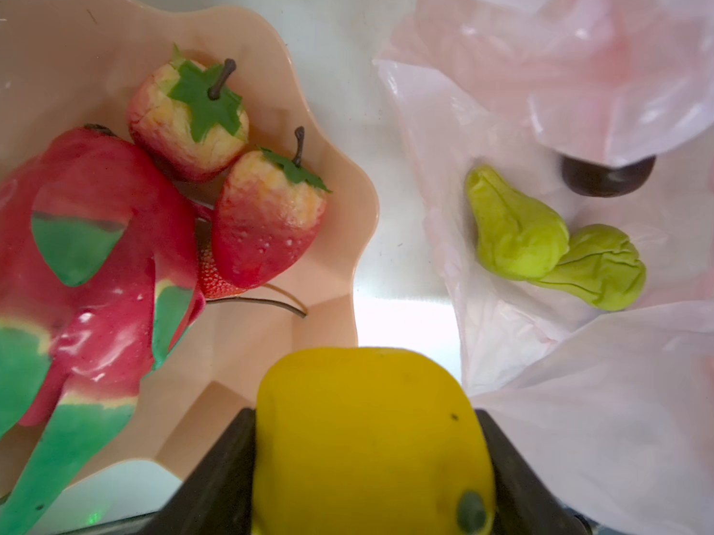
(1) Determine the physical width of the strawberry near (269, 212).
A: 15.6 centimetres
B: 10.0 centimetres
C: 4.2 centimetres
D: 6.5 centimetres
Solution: D
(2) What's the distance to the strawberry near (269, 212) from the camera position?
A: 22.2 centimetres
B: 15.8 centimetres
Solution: B
